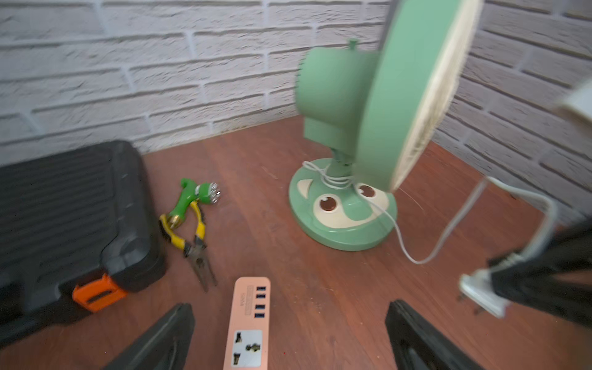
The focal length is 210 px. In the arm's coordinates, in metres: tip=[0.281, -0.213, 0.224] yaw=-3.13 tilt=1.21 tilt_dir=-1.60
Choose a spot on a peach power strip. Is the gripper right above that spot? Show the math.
Peach power strip: at (247, 342)
Going straight down, the gripper lands at: (274, 358)
Error right in the image ~ -0.033 m
Error up in the image ~ 0.011 m
Image right, in the arm's axes = (cos(yaw), sin(yaw)) = (cos(-3.13), sin(-3.13)) = (-1.000, -0.012)
Image up, in the arm's axes = (-sin(yaw), cos(yaw)) = (0.012, -1.000)
Move = error right * image right + error up * image up = -0.033 * (-1.000, -0.012) + 0.011 * (0.012, -1.000) = (0.033, -0.011) m
New position = tip + move = (0.281, -0.213) + (0.033, -0.011) = (0.314, -0.224) m
Distance to move = sqrt(0.033**2 + (-0.011)**2) = 0.035 m
Lined up (within 0.02 m)? 0.035 >= 0.02, so no
